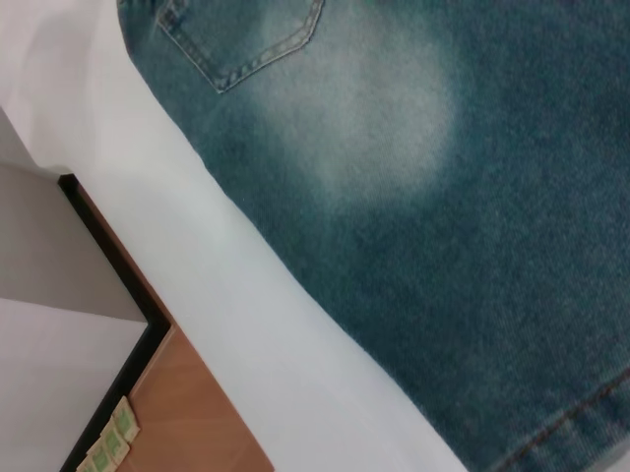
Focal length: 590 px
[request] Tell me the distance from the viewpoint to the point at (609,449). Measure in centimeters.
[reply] 18.7 centimeters.
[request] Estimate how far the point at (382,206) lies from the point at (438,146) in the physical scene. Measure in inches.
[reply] My estimate is 1.4 inches.
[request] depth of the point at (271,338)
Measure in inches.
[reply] It's 11.4 inches away.
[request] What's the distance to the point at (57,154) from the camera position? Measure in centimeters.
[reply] Depth: 48.3 centimeters.
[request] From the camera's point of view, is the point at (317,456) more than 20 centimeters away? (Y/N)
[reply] Y
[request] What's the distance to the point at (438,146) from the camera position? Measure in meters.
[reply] Estimated at 0.258 meters.
